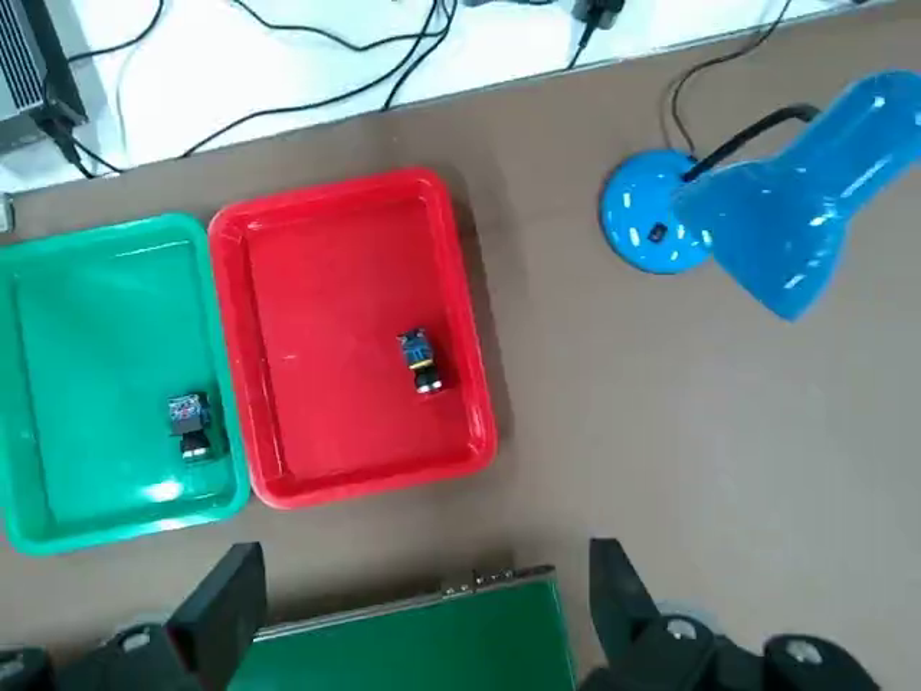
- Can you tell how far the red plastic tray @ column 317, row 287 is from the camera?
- 62.1 centimetres
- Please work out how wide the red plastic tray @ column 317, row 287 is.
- 25.9 centimetres
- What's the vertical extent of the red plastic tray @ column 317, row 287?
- 3.2 centimetres
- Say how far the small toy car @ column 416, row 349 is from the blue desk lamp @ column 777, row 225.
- 35.6 centimetres
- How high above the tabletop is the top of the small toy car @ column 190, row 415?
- 3.1 centimetres
